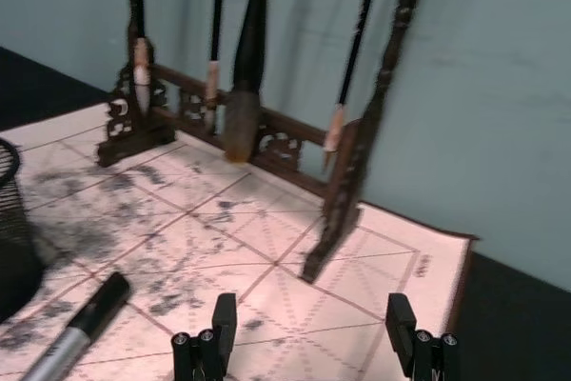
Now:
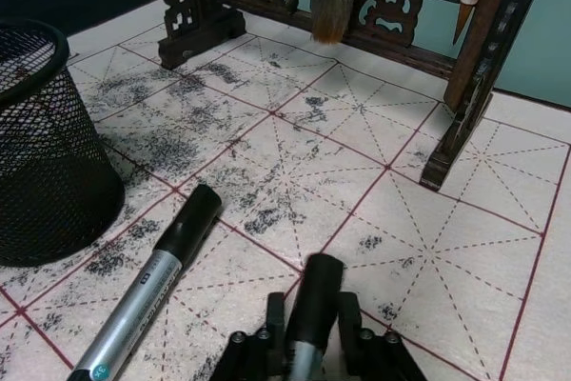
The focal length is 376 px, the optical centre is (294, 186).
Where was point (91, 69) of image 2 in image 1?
[30, 160]
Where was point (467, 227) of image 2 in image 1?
[330, 314]
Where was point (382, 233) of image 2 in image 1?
[263, 318]
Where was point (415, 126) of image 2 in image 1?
[303, 230]
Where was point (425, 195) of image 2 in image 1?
[302, 287]
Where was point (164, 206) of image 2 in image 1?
[80, 289]
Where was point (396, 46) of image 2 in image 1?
[286, 170]
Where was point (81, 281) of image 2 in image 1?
out of view
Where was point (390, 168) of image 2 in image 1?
[278, 264]
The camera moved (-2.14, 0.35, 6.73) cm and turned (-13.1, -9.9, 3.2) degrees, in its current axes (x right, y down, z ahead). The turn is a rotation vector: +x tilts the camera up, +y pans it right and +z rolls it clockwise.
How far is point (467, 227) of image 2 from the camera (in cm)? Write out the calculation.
Same point in image 1: (330, 314)
Lens distortion: small
Without the rotation = (330, 314) rotated by (13.1, 9.9, -3.2) degrees = (399, 222)
Parallax in x = 399 − 467 = -68 px
Pixels from centre = 399 − 294 = 105 px
Depth = (focal length × move right − pixels from centre × move ahead) / parallax = (376 × (-2.14) − 105 × 6.73) / (-68) = (-804.64 − 706.65) / (-68) = -1511.29 / (-68) = 22.2 cm
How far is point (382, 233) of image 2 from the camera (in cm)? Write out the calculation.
Same point in image 1: (263, 318)
Lens distortion: small
Without the rotation = (263, 318) rotated by (13.1, 9.9, -3.2) degrees = (333, 227)
Parallax in x = 333 − 382 = -49 px
Pixels from centre = 333 − 294 = 39 px
Depth = (focal length × move right − pixels from centre × move ahead) / parallax = (376 × (-2.14) − 39 × 6.73) / (-49) = (-804.64 − 262.47) / (-49) = -1067.11 / (-49) = 21.8 cm
